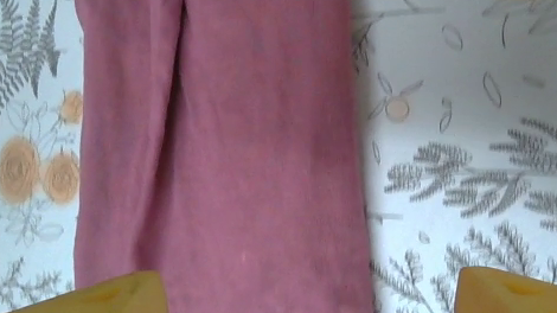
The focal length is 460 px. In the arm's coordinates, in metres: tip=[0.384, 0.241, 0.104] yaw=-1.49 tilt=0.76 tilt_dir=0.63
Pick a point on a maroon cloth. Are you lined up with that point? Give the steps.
Maroon cloth: at (222, 185)
Where the gripper would land if lowered straight down: (414, 249)
Offset right in the image ≈ -0.079 m
Offset up in the image ≈ 0.026 m
Image right, in the arm's axes = (cos(yaw), sin(yaw)) = (cos(-1.49), sin(-1.49)) = (0.081, -0.997)
Image up, in the arm's axes = (-sin(yaw), cos(yaw)) = (0.997, 0.081)
Move = offset right · image right + offset up · image up = -0.079 · (0.081, -0.997) + 0.026 · (0.997, 0.081) = (0.020, 0.081) m
New position = tip + move = (0.384, 0.241) + (0.020, 0.081) = (0.404, 0.322) m
Length of the move = √(0.020² + 0.081²) = 0.083 m
Lined up (within 0.02 m)? 0.083 ≥ 0.02, so no
